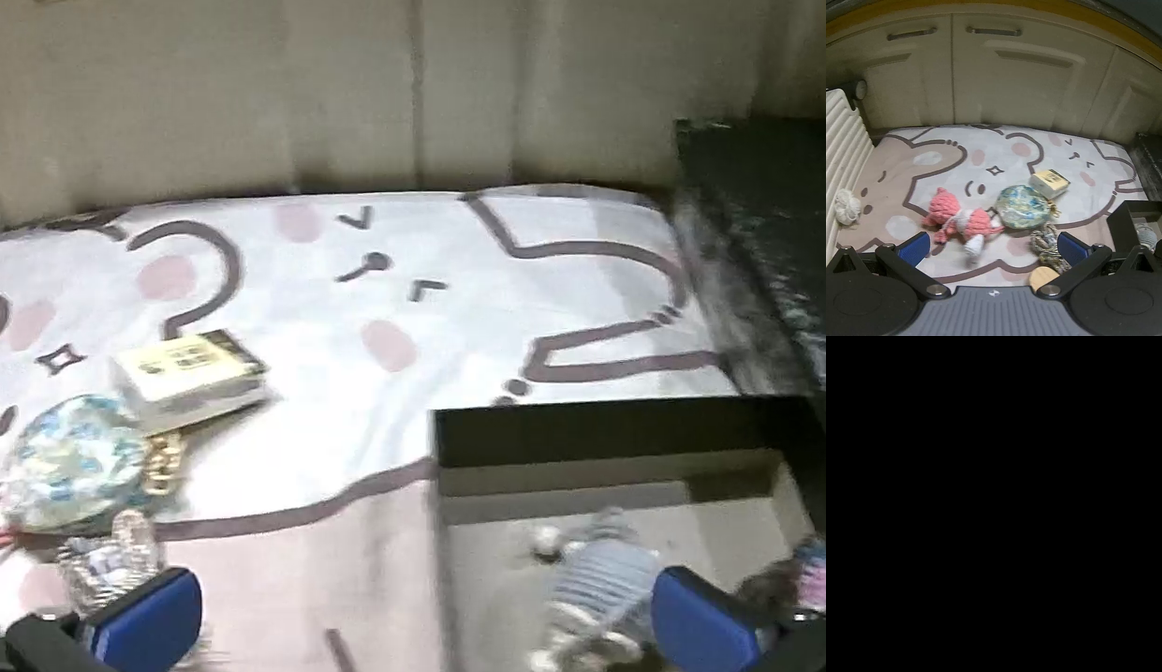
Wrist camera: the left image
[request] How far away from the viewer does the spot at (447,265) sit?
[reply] 46.5 cm
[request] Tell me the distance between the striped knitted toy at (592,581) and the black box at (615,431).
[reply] 8.3 cm
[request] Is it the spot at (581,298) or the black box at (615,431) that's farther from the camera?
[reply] The spot at (581,298)
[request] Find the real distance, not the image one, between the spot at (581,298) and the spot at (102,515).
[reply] 31.4 cm
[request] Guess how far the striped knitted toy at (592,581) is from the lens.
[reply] 25.9 cm
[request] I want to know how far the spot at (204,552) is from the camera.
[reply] 32.2 cm
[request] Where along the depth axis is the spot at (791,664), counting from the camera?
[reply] 6.7 cm
